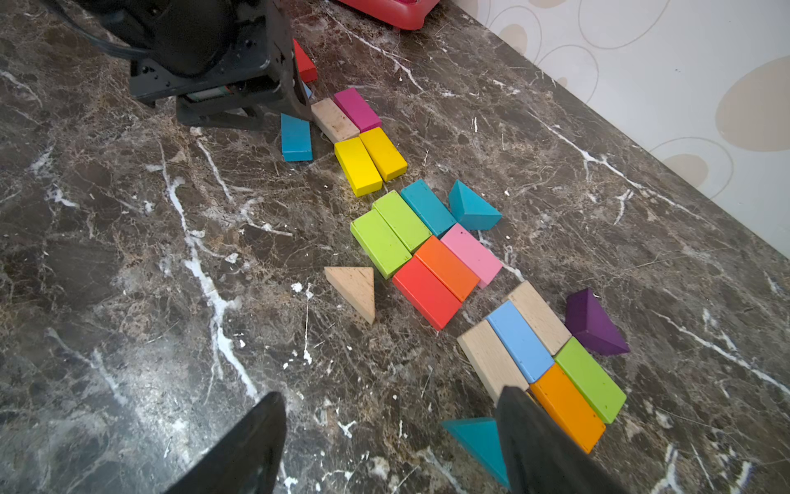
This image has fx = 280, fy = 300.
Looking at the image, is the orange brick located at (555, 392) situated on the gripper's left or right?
Going by the photo, right.
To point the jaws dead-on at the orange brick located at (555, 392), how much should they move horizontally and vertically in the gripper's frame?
The gripper should go 0.132 meters to the right and 0.115 meters down.
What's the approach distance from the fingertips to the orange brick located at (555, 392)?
0.092 meters.
